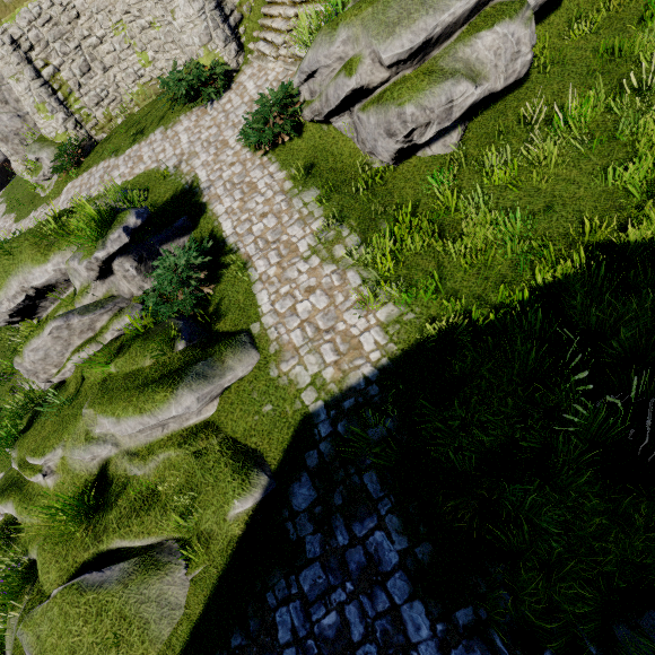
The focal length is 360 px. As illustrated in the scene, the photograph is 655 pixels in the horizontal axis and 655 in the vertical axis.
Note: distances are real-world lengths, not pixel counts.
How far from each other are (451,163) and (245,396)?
575 centimetres

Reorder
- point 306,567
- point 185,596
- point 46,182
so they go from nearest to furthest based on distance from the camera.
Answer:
point 306,567 → point 185,596 → point 46,182

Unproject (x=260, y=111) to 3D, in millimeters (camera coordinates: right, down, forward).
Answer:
(-1752, -5634, 9430)

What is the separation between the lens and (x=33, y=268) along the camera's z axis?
30.8 ft

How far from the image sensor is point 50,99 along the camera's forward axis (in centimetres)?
1507

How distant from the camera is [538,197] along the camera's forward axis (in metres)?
6.17

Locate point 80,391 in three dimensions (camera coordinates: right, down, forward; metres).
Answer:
(-5.18, 1.33, 7.49)

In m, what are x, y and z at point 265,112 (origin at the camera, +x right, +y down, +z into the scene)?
(-1.56, -5.46, 9.18)

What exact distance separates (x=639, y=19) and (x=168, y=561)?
13028 millimetres

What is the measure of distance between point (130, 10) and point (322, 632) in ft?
65.9

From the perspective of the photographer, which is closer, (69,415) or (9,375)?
(69,415)

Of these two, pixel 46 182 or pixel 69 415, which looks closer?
pixel 69 415

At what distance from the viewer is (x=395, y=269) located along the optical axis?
252 inches

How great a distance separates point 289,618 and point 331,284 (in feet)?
16.4

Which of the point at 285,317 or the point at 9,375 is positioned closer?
the point at 285,317

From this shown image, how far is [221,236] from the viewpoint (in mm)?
8730

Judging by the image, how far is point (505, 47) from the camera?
21.0 ft

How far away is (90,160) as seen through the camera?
584 inches

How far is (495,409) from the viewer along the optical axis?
451 cm

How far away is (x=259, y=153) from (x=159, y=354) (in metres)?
6.07

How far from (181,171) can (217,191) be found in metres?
2.30

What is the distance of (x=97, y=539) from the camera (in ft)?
18.5

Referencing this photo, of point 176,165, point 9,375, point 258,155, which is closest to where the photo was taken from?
point 258,155
